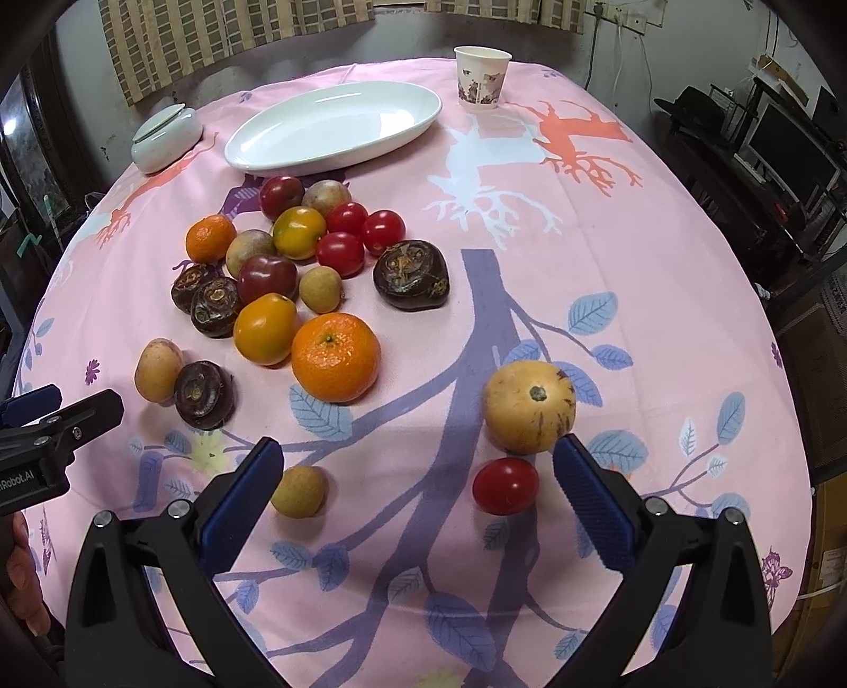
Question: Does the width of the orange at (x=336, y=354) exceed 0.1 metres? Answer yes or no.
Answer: No

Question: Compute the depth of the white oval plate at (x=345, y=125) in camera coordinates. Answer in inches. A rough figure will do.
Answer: 13 inches

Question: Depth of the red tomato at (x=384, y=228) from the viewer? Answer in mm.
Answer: 205 millimetres

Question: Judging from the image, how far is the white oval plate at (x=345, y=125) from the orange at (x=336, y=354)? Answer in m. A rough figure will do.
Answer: 0.33 metres

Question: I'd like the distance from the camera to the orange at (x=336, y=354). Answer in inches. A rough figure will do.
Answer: 6 inches

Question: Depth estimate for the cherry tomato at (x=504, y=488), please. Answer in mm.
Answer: 129 millimetres

